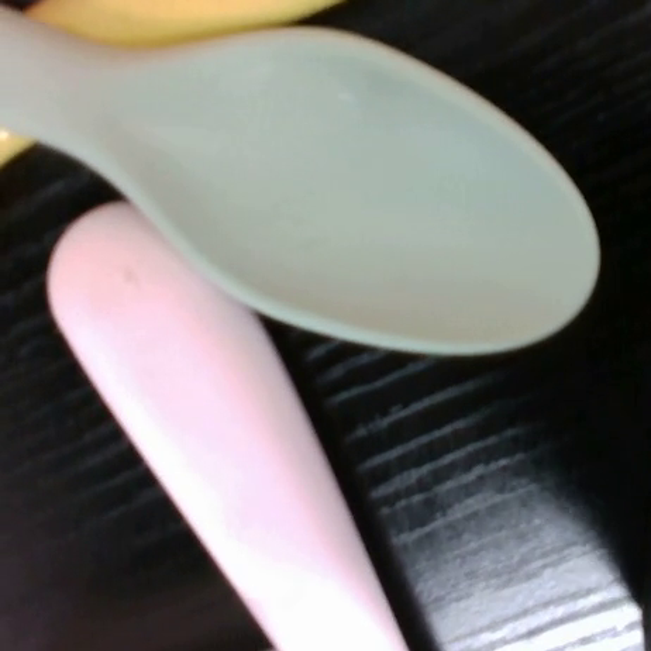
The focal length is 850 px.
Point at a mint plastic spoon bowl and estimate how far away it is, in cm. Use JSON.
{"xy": [381, 212], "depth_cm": 10.0}
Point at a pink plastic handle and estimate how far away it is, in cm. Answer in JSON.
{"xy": [212, 437], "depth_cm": 10.6}
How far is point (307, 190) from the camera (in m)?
0.099
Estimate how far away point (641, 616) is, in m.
0.120
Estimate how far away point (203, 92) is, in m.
0.095
